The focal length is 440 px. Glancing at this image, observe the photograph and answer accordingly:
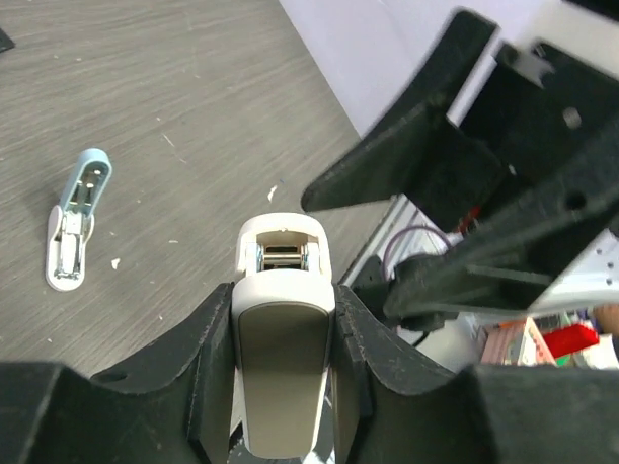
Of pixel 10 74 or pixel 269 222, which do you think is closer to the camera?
pixel 269 222

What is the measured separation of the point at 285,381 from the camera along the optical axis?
13.5cm

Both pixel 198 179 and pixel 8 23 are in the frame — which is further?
pixel 198 179

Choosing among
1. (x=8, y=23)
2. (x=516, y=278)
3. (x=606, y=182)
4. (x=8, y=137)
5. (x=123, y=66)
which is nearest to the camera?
(x=606, y=182)

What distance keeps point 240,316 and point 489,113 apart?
0.169 meters

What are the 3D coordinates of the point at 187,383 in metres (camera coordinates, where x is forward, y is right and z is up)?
(0.078, -0.022, -0.027)

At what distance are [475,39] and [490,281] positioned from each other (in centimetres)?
10.9

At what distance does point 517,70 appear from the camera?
20.5 centimetres

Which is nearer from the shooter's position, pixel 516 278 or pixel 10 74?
pixel 516 278

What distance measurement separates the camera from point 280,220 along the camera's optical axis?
0.432ft

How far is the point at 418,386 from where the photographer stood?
64 mm

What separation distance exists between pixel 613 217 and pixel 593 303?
1.239ft

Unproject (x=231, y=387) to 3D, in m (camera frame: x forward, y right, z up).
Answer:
(0.133, -0.024, -0.048)

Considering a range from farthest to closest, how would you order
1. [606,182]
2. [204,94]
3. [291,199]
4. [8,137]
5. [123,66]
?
[291,199]
[204,94]
[123,66]
[8,137]
[606,182]

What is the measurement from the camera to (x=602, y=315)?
1.362 m

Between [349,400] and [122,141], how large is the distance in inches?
15.42

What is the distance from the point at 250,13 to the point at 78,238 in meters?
0.461

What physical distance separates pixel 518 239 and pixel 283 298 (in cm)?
10.5

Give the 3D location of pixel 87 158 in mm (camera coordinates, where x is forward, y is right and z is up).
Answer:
(312, -163, 54)

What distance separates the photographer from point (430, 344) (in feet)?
2.358

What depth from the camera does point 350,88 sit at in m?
0.760

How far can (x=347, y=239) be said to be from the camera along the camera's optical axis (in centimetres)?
64.5

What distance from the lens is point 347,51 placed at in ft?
2.402
